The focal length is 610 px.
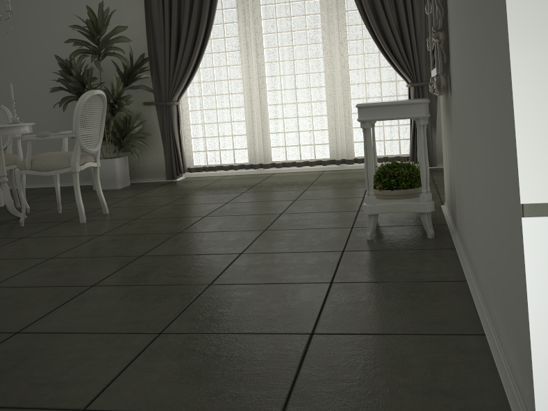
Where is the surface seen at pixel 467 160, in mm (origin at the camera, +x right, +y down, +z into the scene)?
(848, -199, 2666)

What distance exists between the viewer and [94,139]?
511 centimetres

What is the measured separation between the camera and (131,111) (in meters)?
7.40

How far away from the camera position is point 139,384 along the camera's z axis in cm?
197

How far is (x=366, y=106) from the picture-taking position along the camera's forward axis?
3.47 m

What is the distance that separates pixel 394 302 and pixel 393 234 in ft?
4.09

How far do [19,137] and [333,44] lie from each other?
3.38m

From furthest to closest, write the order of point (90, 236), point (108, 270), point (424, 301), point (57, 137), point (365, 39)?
point (365, 39), point (57, 137), point (90, 236), point (108, 270), point (424, 301)

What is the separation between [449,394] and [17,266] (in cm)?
278

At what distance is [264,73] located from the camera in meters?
6.90

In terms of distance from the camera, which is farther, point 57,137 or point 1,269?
point 57,137

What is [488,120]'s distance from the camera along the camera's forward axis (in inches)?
76.1

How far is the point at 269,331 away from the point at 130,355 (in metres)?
0.50

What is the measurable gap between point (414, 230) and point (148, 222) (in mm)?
2072

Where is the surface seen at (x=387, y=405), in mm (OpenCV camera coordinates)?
(309, 544, 1714)

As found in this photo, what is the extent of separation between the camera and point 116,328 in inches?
97.7

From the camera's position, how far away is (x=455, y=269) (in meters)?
2.93

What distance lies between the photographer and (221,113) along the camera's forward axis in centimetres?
708

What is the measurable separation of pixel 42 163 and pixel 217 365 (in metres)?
3.39

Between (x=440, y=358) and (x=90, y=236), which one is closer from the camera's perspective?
(x=440, y=358)

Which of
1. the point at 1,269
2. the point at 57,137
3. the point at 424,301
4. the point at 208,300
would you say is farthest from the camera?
the point at 57,137

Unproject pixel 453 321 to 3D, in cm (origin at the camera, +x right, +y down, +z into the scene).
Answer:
(66, 42, 228)

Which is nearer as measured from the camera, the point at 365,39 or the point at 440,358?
the point at 440,358
